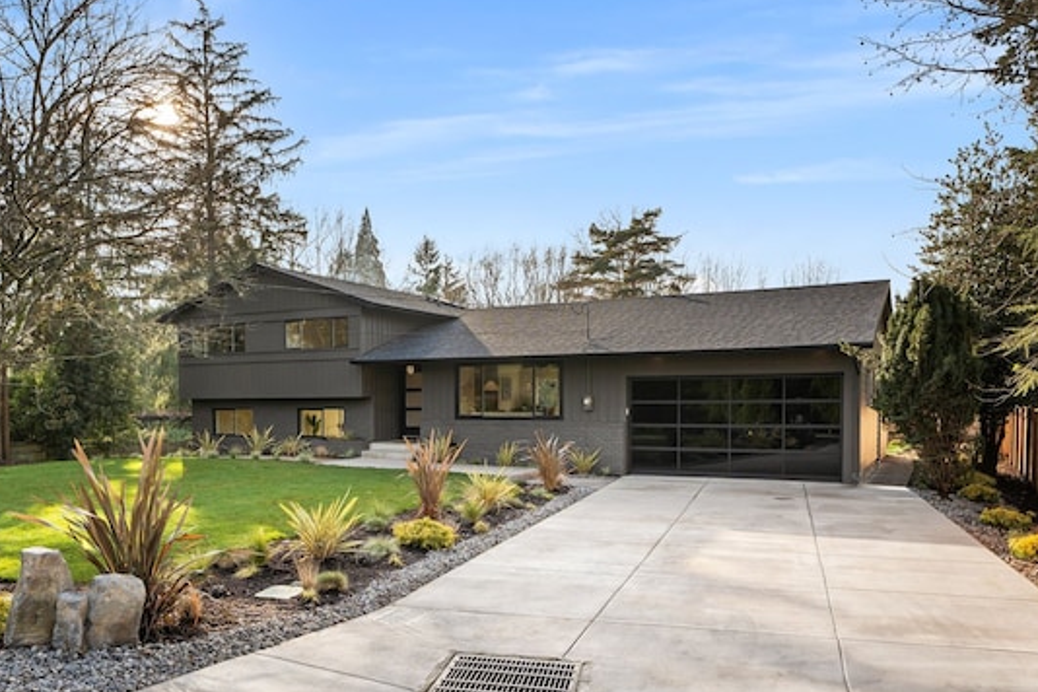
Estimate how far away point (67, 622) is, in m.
5.102
